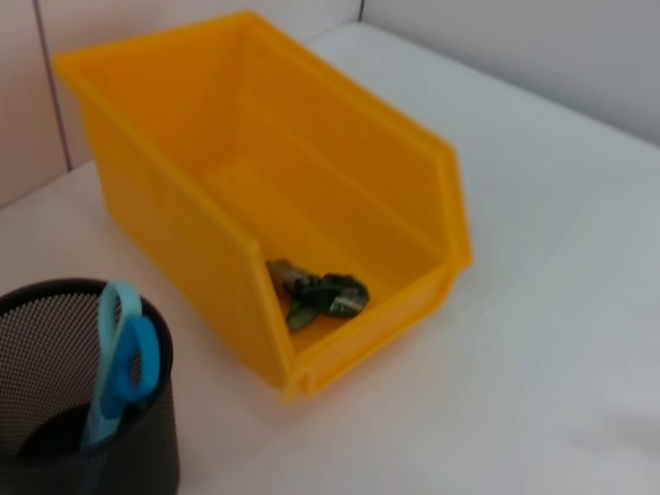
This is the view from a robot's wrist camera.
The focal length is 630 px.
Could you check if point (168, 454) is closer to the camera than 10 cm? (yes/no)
no
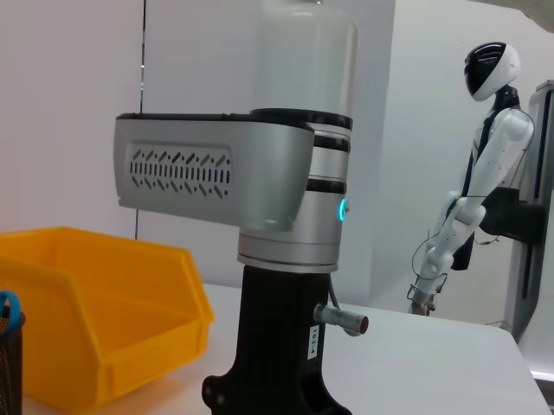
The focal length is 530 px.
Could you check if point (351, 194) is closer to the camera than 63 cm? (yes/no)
no
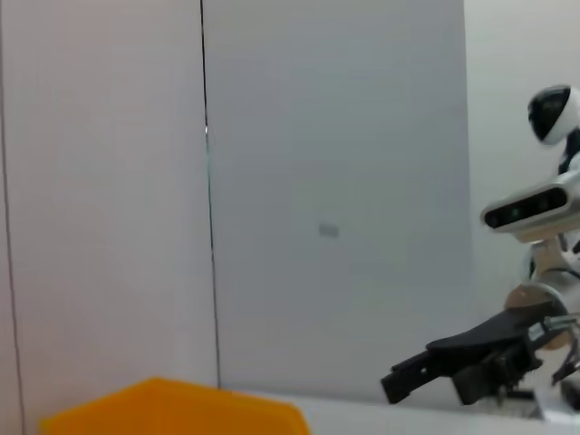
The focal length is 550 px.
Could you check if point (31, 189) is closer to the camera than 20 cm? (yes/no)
no
